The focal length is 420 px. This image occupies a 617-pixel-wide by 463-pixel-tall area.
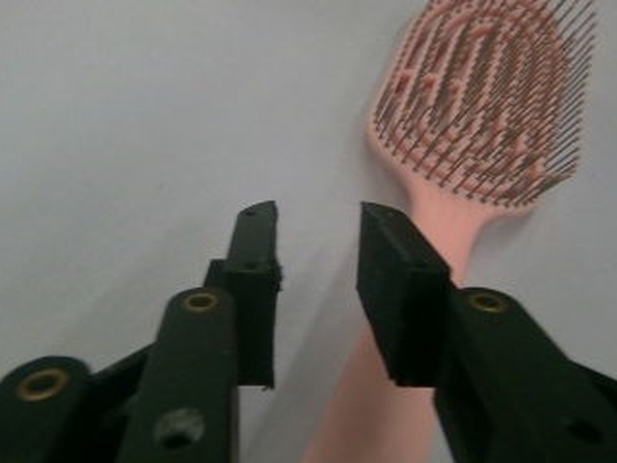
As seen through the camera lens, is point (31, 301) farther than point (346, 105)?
No

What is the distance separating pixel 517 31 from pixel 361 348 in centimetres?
15.6

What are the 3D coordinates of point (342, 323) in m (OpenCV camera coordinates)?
(0.011, 0.030, 0.139)

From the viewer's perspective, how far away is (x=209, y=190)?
15.2cm

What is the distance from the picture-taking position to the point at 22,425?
0.156 ft

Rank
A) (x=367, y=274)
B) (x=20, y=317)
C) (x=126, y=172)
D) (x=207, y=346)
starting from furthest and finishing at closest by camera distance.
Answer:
1. (x=126, y=172)
2. (x=20, y=317)
3. (x=367, y=274)
4. (x=207, y=346)

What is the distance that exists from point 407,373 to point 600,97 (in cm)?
18.6

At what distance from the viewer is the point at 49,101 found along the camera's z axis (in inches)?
6.23

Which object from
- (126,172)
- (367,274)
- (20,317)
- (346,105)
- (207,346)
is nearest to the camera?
(207,346)

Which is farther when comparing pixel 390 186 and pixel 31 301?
pixel 390 186

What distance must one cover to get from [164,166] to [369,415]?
11.0cm

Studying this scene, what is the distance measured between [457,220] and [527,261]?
0.036 m

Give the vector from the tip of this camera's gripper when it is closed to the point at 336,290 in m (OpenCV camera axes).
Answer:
(0.008, 0.018, 0.031)

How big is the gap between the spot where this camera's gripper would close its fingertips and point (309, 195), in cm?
4.7

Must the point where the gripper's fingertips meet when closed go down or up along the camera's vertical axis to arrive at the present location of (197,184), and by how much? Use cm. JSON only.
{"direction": "up", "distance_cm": 2.0}

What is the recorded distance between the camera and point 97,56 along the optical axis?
171 mm

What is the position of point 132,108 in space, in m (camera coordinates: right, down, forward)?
(-0.071, -0.049, 0.162)

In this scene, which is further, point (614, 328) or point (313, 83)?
point (313, 83)

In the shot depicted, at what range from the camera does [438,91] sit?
169 millimetres

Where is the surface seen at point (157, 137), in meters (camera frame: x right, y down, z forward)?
(-0.059, -0.036, 0.158)

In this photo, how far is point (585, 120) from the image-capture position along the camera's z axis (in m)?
0.193

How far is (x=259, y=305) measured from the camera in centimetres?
7.9

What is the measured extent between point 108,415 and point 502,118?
0.166m

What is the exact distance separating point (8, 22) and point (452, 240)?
0.202 meters

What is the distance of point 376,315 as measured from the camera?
0.306ft

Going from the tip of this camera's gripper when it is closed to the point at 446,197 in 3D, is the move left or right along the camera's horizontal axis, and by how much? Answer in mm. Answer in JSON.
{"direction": "right", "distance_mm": 47}

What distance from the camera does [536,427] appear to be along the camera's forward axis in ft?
0.163
